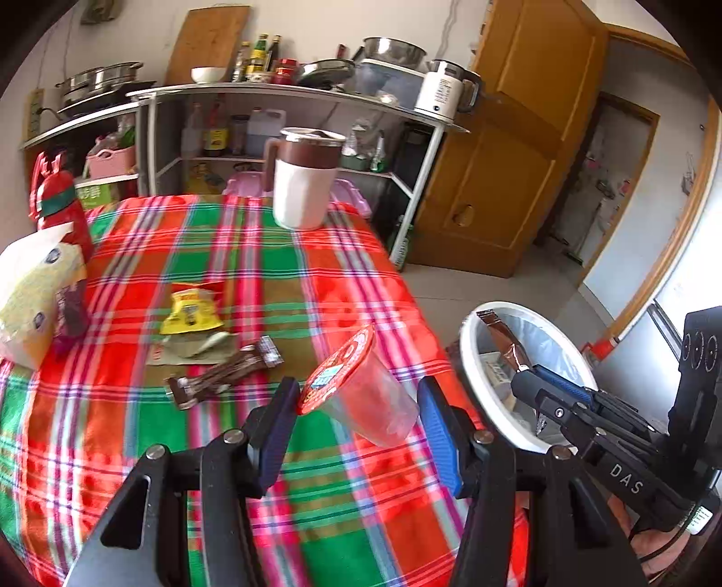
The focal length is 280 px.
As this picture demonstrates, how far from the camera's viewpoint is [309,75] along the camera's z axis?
25.88 inches

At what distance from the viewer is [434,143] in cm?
84.1

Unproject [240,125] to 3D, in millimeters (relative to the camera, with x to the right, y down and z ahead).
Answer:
(-481, -766, 889)

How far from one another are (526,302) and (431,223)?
798 mm

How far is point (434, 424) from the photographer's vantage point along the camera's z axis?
92mm

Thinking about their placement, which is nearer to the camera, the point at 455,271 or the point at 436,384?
the point at 436,384

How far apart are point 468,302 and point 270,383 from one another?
1.247 meters

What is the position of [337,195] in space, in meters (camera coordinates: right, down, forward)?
(-0.076, -0.441, 1.000)

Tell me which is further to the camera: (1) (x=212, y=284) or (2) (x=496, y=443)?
(1) (x=212, y=284)

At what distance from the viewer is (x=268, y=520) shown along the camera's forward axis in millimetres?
127

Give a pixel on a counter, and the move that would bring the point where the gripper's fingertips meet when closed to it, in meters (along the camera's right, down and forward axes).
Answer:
(301, 91), offset (-0.172, -0.712, 0.520)

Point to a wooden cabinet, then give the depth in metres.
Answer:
(510, 149), 0.987 metres

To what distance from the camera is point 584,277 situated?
6.195 feet

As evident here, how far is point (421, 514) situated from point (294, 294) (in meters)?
0.228

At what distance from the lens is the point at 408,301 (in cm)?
31.4

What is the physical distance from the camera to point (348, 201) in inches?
38.63

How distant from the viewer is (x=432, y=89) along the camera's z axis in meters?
0.698

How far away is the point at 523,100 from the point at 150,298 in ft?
4.703

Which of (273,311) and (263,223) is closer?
(273,311)
